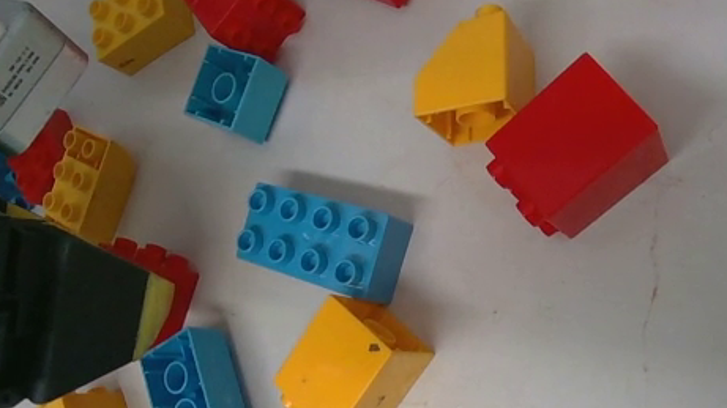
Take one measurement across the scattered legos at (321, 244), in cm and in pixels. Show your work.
Actual size: about 3.1 cm
Endpoints: (312, 282), (334, 200)
Size in pixels = sqrt((334 - 312)^2 + (282 - 200)^2) = 85 px
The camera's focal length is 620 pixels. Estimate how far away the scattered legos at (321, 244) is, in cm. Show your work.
Distance from the camera = focal length * actual size / size in pixels = 620 * 3.1 / 85 = 22.6 cm
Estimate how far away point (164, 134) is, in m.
0.30
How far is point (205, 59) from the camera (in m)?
0.26
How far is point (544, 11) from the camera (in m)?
0.21
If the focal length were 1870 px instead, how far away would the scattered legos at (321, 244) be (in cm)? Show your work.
Distance from the camera = focal length * actual size / size in pixels = 1870 * 3.1 / 85 = 68.2 cm
